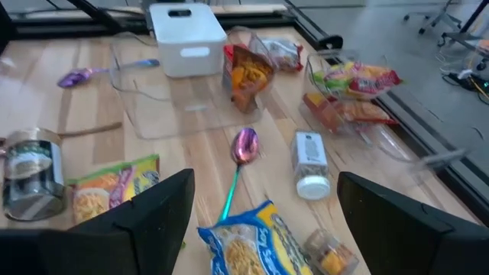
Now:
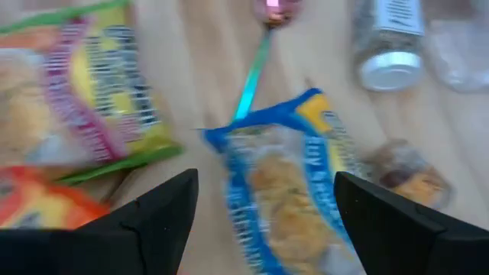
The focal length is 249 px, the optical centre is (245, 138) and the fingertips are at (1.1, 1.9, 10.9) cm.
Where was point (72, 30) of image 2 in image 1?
[125, 175]
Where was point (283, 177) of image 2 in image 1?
[245, 254]
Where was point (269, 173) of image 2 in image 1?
[236, 252]
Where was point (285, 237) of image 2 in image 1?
out of view
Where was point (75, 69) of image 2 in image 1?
[126, 197]
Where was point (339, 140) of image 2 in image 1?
[279, 232]
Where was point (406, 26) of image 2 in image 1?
[316, 161]
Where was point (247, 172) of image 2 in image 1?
[222, 252]
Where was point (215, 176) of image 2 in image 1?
[205, 258]
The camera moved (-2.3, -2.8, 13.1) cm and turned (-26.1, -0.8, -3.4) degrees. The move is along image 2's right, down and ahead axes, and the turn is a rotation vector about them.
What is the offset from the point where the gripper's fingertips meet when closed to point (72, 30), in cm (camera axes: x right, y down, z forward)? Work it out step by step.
Match in image 1: (125, 175)
Lens distortion: small
Without the rotation = (125, 175) rotated by (26.1, 0.8, 3.4) degrees = (126, 51)
Parallax in x = 126 − 72 = 54 px
Pixels from centre = 126 − 245 = -119 px
Depth = (focal length × move right − pixels from centre × move ahead) ÷ parallax = (249 × (-2.3) − (-119) × 13.1) ÷ 54 = (-572.7 − (-1558.9)) ÷ 54 = 986.2 ÷ 54 = 18.3 cm
Right of the camera = (x − centre x) × depth ÷ focal length = (72 − 245) × 18.3 ÷ 249 = -12.7 cm
Down from the camera = (y − centre y) × depth ÷ focal length = (30 − 138) × 18.3 ÷ 249 = -7.9 cm
Offset = (right, down, depth) − fingertips = (-12.7, -7.9, 18.3) − (1.1, 1.9, 10.9) = (-13.8, -9.8, 7.4) cm
Between the fingers? no
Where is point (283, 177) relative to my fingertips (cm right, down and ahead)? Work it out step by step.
Match in image 1: (245, 254)
Lens distortion: small
Without the rotation = (245, 254) rotated by (26.1, 0.8, 3.4) degrees = (245, 133)
Parallax in y = 133 − 177 = -44 px
Pixels from centre = 133 − 138 = -5 px
Depth = (focal length × move down − pixels from centre × move ahead) ÷ parallax = (249 × (-2.8) − (-5) × 13.1) ÷ (-44) = (-697.2 − (-65.5)) ÷ (-44) = -631.7 ÷ (-44) = 14.4 cm
Right of the camera = (x − centre x) × depth ÷ focal length = (283 − 245) × 14.4 ÷ 249 = 2.2 cm
Down from the camera = (y − centre y) × depth ÷ focal length = (177 − 138) × 14.4 ÷ 249 = 2.3 cm
Offset = (right, down, depth) − fingertips = (2.2, 2.3, 14.4) − (1.1, 1.9, 10.9) = (1.1, 0.4, 3.5) cm
Between the fingers? no
